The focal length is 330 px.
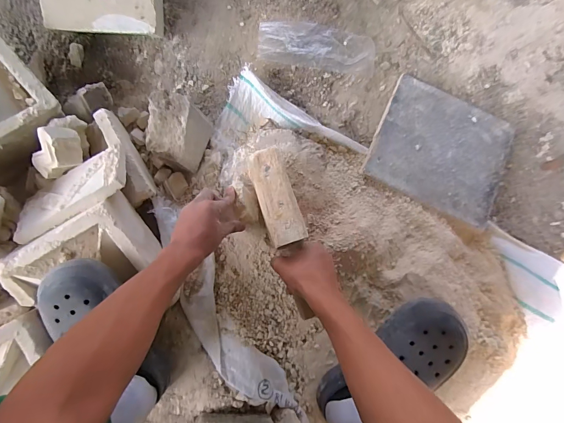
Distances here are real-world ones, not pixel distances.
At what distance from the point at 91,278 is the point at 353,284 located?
414mm

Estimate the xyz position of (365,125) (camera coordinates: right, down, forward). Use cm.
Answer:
(16.5, -17.4, 69.7)

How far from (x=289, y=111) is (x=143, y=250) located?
0.37m

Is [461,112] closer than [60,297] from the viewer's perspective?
No

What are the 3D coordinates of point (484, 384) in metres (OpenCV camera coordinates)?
(0.344, 0.298, 0.616)

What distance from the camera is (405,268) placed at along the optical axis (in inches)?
23.51

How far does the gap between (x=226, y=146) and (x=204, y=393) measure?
44.4cm

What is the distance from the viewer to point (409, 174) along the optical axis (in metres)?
0.65

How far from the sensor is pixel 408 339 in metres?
0.53

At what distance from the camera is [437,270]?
23.72 inches

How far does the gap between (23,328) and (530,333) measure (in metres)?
0.85

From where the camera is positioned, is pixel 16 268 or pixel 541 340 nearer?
pixel 16 268

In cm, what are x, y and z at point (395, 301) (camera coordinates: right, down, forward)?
(19.0, 15.3, 59.0)

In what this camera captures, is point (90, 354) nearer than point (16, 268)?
Yes

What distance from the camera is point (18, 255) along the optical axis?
0.45 meters

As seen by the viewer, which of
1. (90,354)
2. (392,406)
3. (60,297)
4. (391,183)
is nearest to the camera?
(90,354)

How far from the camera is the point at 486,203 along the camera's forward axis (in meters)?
0.66

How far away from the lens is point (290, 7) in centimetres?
69.5

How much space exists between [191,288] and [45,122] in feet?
1.22

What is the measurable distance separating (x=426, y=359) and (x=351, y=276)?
0.16 metres

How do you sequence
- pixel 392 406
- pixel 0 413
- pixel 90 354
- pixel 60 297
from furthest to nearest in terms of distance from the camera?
1. pixel 60 297
2. pixel 392 406
3. pixel 90 354
4. pixel 0 413

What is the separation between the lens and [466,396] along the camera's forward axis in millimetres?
608

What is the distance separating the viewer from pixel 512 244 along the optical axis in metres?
0.67
